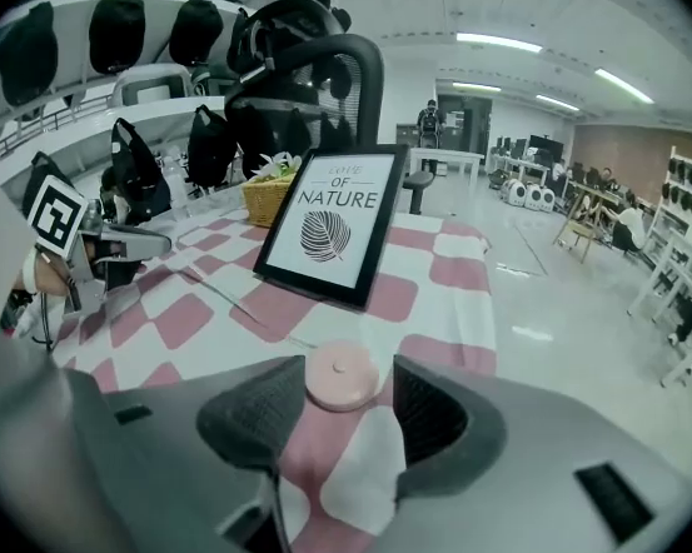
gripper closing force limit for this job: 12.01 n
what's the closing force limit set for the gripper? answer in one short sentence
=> the gripper's closing force limit is 12.01 n.
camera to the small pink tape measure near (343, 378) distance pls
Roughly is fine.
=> About 4 inches
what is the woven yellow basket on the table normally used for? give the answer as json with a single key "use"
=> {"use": "holding or displaying small items such as flowers"}
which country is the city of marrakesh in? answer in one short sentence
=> marrakesh is in morocco.
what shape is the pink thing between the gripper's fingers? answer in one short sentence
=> it's round, like a thick disc.
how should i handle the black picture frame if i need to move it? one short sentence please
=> hold it gently by its edges and keep it steady so it doesn't tip over or get scratched.
